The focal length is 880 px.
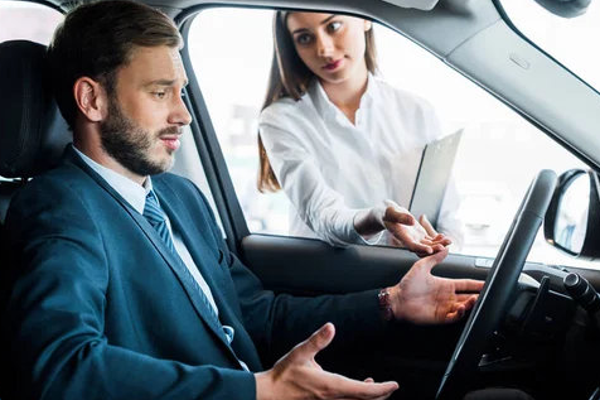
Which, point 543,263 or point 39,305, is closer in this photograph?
point 39,305

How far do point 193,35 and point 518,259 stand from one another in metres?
1.35

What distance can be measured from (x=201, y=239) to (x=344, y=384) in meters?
0.68

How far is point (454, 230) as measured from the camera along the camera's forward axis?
2.74 metres

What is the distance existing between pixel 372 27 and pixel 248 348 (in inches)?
39.1

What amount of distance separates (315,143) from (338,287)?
24.0 inches

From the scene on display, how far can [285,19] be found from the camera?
9.13 ft

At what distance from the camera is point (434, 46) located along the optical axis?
2.09 m

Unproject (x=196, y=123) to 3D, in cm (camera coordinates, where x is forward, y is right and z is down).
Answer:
(268, -32, -23)

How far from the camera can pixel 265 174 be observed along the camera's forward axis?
290 centimetres

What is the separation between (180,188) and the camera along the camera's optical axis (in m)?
2.08

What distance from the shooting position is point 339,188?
2.90 m

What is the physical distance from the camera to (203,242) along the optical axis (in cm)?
200

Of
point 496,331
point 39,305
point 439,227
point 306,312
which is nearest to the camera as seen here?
point 39,305

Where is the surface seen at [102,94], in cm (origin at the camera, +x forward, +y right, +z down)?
(182, -41, -22)

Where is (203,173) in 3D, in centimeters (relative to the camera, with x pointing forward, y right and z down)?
(273, -30, -8)

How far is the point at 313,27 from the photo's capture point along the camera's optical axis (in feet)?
8.92

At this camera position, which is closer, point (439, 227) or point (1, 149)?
point (1, 149)

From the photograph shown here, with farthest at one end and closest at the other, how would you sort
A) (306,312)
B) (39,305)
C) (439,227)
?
1. (439,227)
2. (306,312)
3. (39,305)

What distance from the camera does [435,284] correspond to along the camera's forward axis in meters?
1.97

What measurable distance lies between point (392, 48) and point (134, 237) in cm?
112

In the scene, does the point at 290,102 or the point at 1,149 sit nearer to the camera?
the point at 1,149
